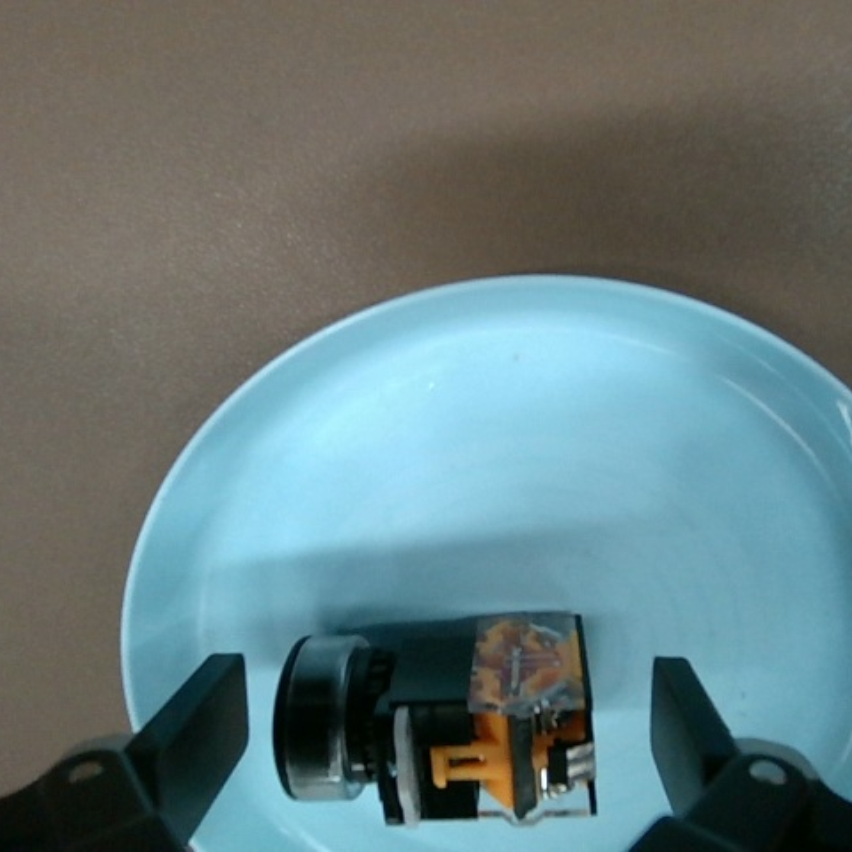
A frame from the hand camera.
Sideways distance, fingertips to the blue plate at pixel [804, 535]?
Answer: 0.079 meters right
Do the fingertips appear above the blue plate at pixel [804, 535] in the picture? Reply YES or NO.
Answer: NO
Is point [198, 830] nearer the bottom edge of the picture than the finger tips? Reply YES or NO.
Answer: YES
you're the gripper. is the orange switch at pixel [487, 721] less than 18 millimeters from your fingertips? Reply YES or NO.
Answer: NO
